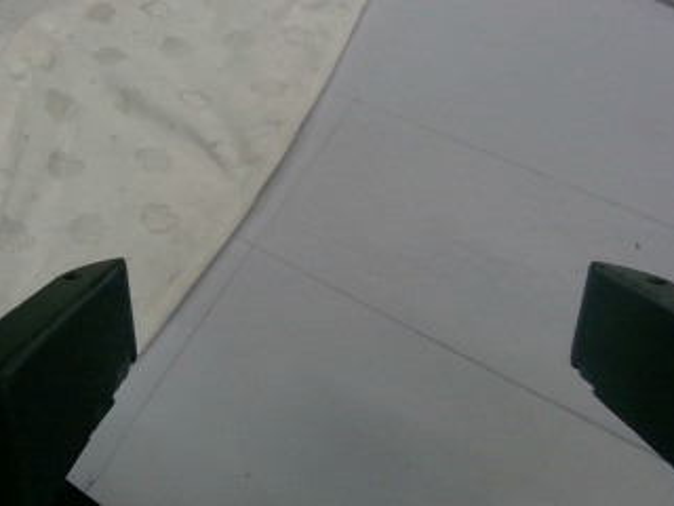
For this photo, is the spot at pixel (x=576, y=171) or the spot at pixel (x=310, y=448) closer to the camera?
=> The nearer one is the spot at pixel (x=310, y=448).
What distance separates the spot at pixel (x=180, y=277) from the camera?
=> 7.1 inches or so.
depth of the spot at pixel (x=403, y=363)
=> Looks like 6.8 inches.
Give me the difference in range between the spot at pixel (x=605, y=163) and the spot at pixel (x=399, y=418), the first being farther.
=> About 1.9 inches further away.
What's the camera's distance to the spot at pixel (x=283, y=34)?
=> Estimated at 9.5 inches.
